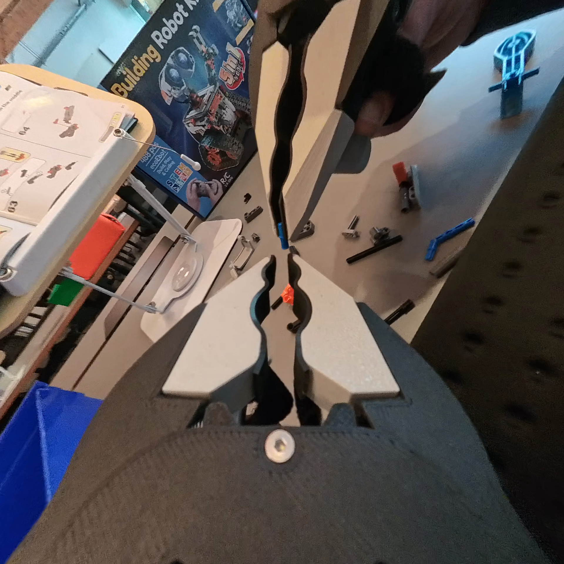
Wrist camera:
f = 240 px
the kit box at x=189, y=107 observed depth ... 15 inches
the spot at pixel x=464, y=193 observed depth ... 7 inches
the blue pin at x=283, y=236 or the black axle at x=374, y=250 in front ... the blue pin
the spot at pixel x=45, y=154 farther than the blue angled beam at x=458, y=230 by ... 4 inches
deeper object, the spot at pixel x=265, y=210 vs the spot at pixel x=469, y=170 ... the spot at pixel x=265, y=210
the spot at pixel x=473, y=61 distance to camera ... 9 inches
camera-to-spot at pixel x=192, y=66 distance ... 15 inches
